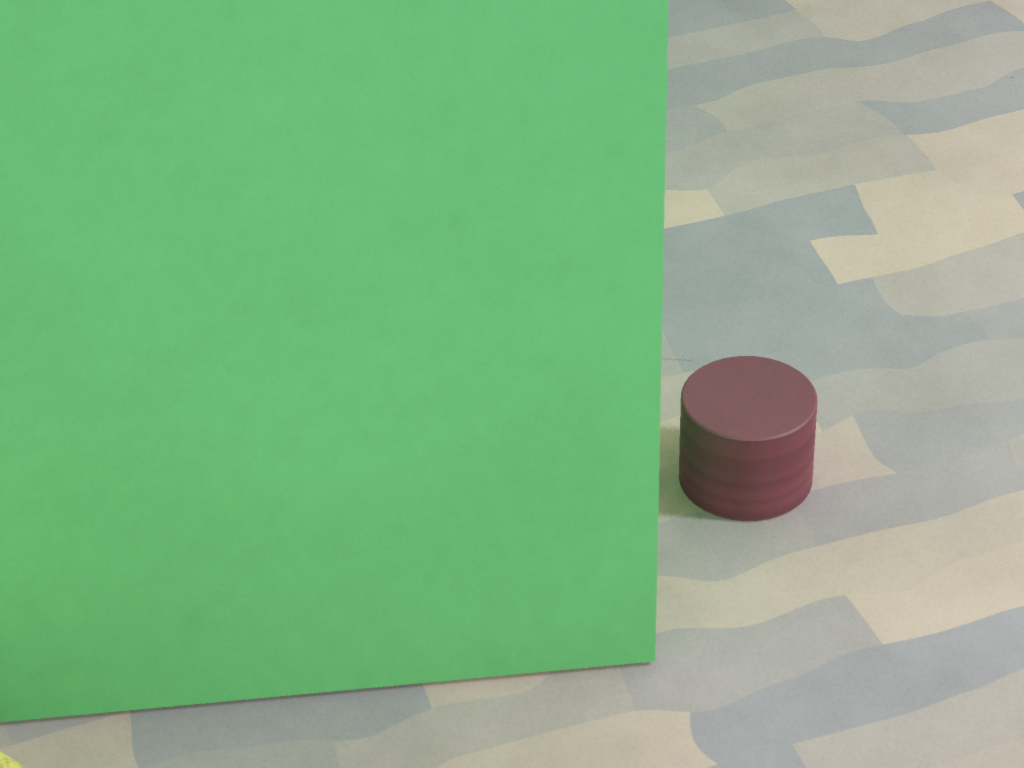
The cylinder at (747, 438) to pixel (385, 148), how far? 15.4 cm.
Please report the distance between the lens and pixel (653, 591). 63.6 cm.
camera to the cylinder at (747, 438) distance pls 67.3 cm.
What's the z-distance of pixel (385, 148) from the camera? 55.6 cm.
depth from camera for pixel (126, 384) 58.4 cm.
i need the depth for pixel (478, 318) 58.4 cm.
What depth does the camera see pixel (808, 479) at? 69.2 cm.
